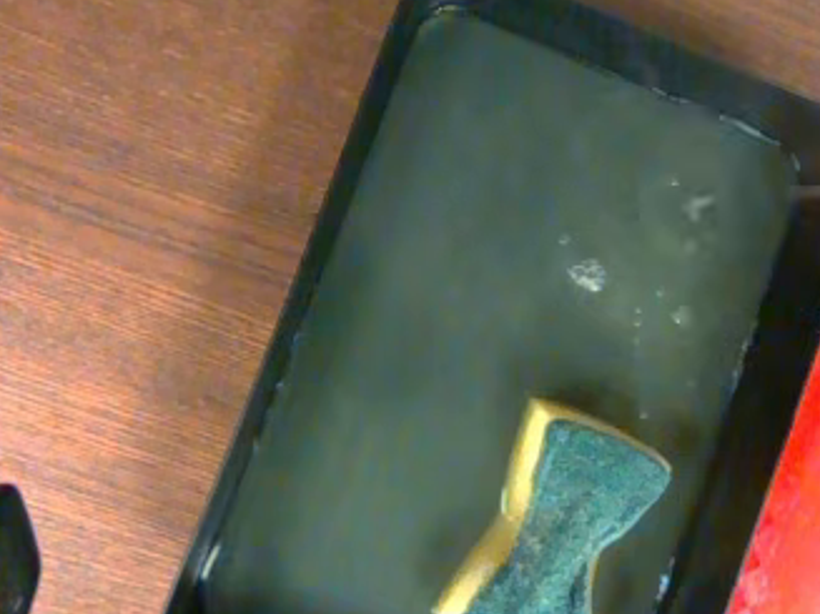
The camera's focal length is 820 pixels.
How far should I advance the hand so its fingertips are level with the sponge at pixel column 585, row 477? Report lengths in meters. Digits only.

0.159

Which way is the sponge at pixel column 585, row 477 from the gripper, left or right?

right

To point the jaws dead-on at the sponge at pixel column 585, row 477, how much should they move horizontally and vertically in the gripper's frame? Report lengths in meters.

right 0.053 / down 0.138

